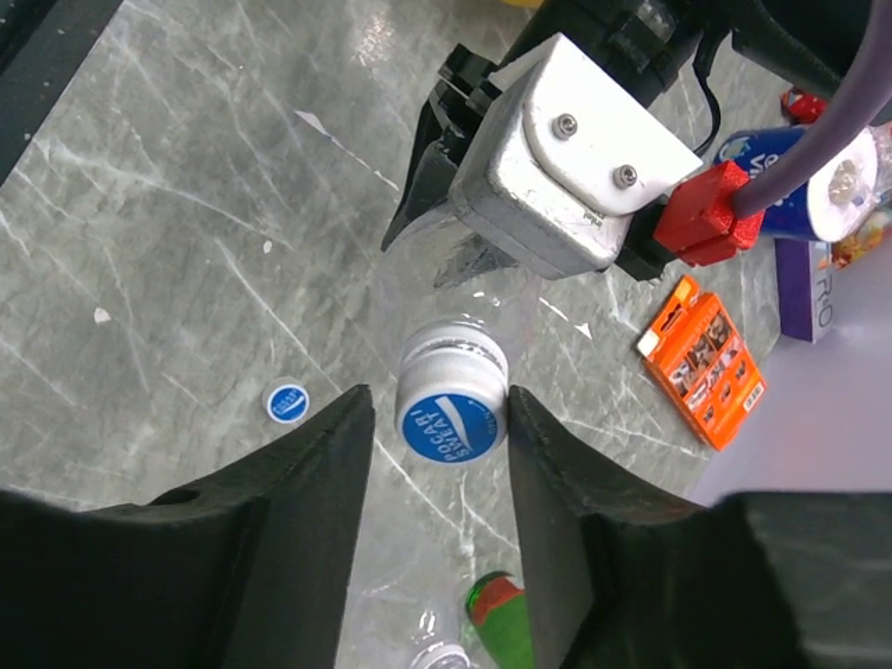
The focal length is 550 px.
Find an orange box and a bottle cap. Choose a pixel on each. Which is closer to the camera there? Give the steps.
Orange box: at (698, 358), depth ≈ 56.9 cm
Bottle cap: at (453, 370), depth ≈ 13.8 cm
Comparison: 13.8 < 56.9
Answer: bottle cap
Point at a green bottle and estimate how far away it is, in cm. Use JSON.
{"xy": [496, 600], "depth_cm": 50.5}
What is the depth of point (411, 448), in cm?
14.4
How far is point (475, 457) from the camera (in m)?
0.144
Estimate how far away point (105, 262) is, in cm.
32.3
